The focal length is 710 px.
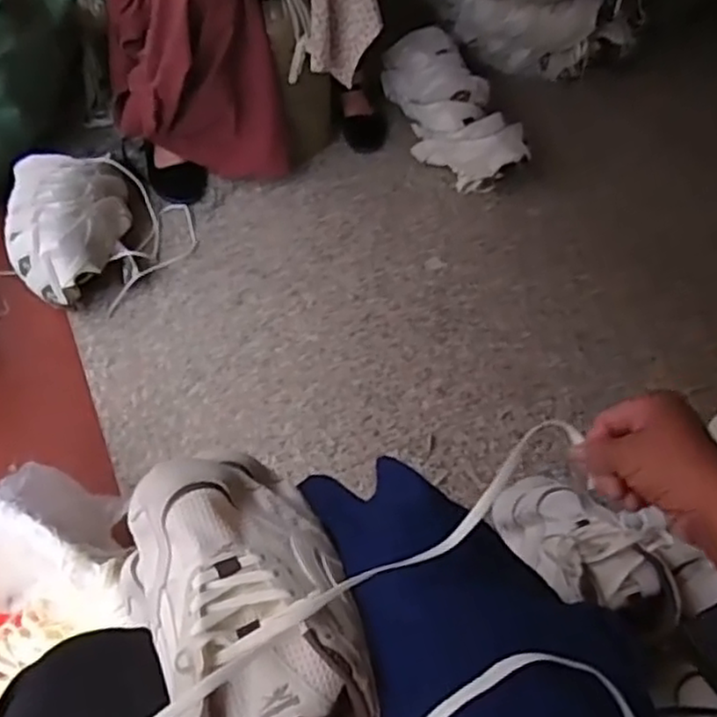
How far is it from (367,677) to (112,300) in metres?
0.914

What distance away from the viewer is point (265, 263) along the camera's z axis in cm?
126.3

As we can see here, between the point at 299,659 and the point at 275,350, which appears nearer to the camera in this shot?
the point at 299,659

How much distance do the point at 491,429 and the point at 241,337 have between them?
16.97 inches

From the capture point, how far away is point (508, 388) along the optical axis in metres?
1.105

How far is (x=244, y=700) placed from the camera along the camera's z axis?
419 mm

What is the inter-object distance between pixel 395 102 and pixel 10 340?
933 mm

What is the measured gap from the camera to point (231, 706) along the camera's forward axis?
419 mm

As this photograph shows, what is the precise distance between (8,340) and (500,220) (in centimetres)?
89.3

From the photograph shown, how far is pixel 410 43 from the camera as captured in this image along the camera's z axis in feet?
4.899

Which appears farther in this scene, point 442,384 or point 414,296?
point 414,296

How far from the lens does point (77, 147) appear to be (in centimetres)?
147.4

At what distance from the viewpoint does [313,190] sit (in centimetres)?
140.5

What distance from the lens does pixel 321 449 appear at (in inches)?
40.89

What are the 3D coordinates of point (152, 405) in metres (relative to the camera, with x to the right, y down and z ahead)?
(-0.313, 0.071, 1.074)

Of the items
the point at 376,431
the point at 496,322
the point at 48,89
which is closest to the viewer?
the point at 376,431

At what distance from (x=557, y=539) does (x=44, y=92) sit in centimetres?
121.4

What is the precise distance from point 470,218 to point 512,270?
0.450 feet

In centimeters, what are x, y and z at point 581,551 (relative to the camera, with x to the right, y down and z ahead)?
(24.6, 21.3, 78.2)

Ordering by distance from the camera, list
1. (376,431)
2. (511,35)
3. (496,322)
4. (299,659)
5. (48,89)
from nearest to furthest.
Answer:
(299,659), (376,431), (496,322), (48,89), (511,35)

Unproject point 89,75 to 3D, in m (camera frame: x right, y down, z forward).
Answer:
(-0.570, -0.600, 1.496)

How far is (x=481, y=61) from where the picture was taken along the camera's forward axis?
5.414 ft

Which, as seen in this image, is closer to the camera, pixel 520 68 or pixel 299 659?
pixel 299 659
